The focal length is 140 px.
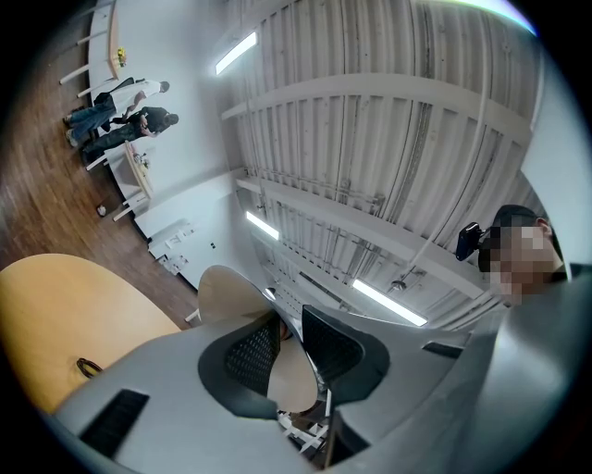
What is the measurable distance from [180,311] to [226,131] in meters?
4.08

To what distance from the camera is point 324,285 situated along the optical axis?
3.17 meters

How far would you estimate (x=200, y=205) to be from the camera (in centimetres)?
299.0

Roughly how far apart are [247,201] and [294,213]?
184.9cm

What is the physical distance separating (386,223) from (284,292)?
4.79 metres

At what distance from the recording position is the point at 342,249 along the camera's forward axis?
259.0 centimetres

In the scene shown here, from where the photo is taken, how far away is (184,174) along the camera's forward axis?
252.1 centimetres

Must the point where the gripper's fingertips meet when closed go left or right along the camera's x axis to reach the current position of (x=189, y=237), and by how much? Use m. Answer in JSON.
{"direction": "left", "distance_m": 2.542}

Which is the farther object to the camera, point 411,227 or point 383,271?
point 383,271

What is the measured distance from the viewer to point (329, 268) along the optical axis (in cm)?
320.3

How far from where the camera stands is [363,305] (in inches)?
105.64

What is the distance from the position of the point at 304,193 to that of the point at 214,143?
8.290ft

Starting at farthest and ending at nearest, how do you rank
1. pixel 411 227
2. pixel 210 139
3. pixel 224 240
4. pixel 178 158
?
pixel 224 240 > pixel 210 139 > pixel 178 158 > pixel 411 227

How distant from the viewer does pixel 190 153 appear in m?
2.38

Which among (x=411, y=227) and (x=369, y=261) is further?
(x=369, y=261)

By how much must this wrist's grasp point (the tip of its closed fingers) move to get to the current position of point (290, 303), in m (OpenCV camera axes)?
(-0.191, 2.716, 5.200)

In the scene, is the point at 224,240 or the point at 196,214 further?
the point at 224,240

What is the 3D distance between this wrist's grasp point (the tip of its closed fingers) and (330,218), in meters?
1.93

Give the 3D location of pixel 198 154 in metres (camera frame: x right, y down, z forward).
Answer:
(-2.209, -1.844, 2.535)

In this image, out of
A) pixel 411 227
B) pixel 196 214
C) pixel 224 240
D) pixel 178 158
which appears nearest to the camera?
pixel 411 227

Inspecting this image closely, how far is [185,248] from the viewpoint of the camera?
314.1cm

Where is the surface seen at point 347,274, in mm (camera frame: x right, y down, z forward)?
(1126, 861, 2862)

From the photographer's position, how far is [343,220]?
1.82m

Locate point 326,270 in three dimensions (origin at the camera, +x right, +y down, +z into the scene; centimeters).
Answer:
(77.7, 88.5, 332.8)

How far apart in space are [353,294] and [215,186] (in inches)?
163.81

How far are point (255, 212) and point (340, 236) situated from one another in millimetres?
2745

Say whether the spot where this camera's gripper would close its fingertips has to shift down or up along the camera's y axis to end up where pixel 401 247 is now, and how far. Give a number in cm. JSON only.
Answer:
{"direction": "down", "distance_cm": 9.6}
